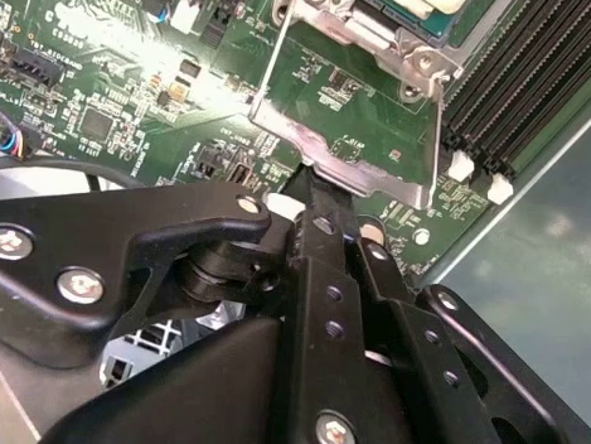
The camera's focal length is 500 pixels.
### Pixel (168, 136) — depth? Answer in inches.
Approx. 7.9in

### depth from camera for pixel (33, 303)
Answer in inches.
Approx. 2.5in

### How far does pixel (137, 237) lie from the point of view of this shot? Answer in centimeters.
Approx. 8.5cm

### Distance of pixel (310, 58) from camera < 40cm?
Yes

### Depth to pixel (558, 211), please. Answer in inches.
Approx. 7.6in

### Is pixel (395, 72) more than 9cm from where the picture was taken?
Yes

